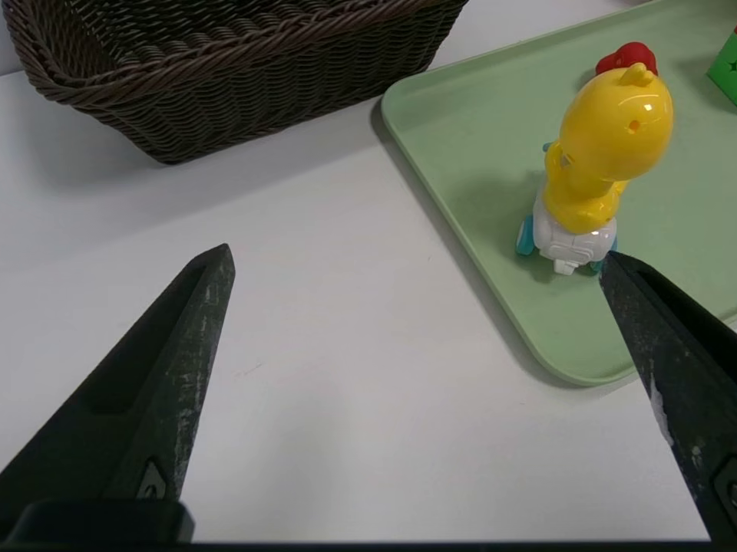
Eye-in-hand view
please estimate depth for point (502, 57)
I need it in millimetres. Looks like 402 millimetres.
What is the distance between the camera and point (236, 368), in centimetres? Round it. Its depth is about 29 centimetres.
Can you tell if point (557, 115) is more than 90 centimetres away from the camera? Nope.
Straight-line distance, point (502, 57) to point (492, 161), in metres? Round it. That's roughly 0.11 metres.
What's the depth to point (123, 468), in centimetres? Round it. Around 7 centimetres.
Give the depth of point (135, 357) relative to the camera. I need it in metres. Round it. Approximately 0.08 metres.
